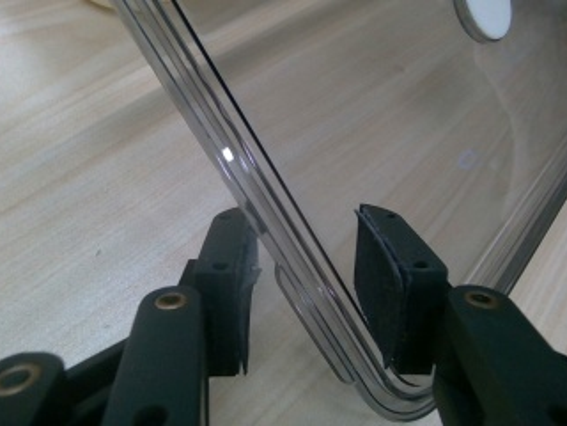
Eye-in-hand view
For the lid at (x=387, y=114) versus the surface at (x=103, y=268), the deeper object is the lid at (x=387, y=114).
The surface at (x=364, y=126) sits 19 cm from the camera.
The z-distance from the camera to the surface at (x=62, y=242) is 13 cm.
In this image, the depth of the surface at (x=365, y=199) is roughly 17 cm.
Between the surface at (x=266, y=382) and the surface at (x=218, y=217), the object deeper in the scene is the surface at (x=266, y=382).
